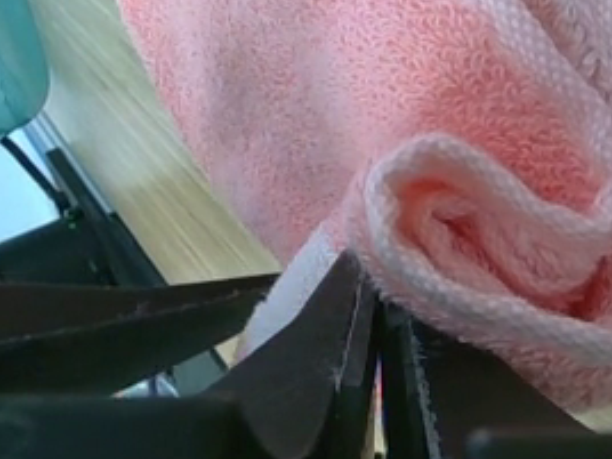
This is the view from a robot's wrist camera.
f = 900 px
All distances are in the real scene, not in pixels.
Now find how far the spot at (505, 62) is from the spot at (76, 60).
around 14.5 inches
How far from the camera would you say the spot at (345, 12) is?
around 5.5 inches
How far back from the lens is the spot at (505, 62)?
around 4.4 inches
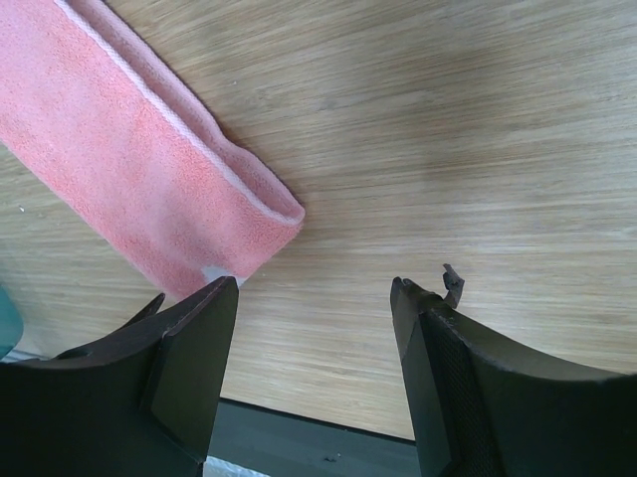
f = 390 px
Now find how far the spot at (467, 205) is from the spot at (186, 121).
around 5.9 inches
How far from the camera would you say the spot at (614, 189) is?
around 5.9 inches
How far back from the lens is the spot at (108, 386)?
around 2.4 inches
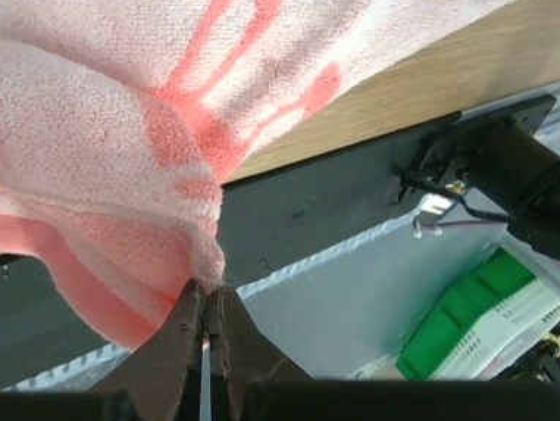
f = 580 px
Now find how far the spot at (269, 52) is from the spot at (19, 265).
around 6.0 inches
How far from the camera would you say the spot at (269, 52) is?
around 10.3 inches
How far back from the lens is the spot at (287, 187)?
around 14.8 inches
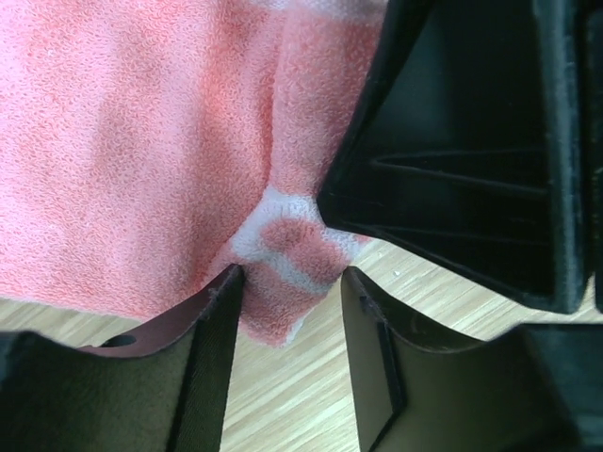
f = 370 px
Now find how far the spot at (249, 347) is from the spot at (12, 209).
around 4.4 inches
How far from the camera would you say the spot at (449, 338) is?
around 3.0 inches
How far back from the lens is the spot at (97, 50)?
around 5.1 inches
